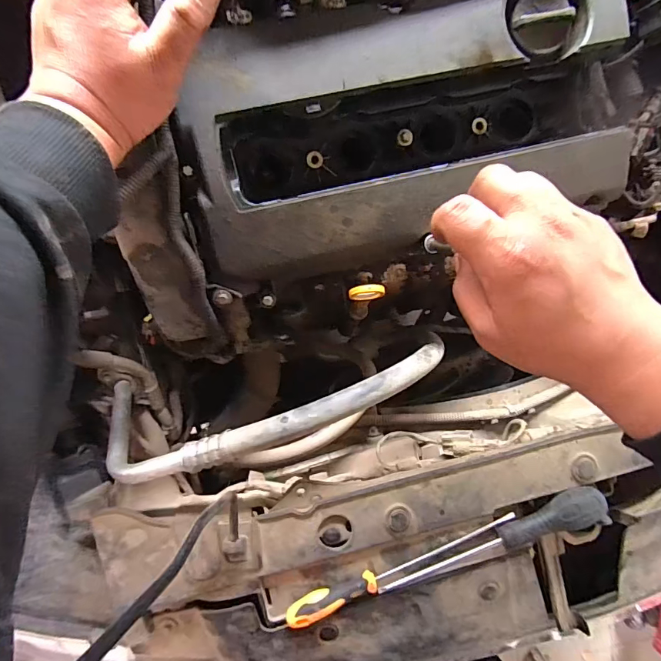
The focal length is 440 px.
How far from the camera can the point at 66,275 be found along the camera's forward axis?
236mm

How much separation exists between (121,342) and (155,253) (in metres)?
0.279

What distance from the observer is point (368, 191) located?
38.0 centimetres

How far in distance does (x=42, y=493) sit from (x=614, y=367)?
47.1 cm

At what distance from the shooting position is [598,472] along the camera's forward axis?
0.426 m

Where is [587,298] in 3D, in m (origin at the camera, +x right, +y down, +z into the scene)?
(0.142, -0.018, 0.238)

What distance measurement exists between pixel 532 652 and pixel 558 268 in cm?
150.7

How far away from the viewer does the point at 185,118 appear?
0.345 meters

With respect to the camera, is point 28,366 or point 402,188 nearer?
point 28,366

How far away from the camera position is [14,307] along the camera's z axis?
0.208 meters

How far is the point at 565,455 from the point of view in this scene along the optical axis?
0.428 m

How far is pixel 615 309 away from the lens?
0.786 ft

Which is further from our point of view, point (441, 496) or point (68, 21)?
point (441, 496)

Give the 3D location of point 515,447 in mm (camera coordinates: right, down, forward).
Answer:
(185, 116, 434)

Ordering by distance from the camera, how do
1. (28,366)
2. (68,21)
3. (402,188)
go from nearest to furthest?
(28,366) < (68,21) < (402,188)

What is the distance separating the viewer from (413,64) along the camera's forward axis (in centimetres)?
35.8

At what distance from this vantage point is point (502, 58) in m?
0.363

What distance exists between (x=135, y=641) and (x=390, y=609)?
0.768ft

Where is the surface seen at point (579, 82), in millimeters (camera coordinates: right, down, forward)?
(244, -243, 418)

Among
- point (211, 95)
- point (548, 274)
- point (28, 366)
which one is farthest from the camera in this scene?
point (211, 95)

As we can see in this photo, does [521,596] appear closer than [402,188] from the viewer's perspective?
No

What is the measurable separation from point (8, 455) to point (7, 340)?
0.051m

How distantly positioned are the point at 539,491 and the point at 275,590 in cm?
26.8
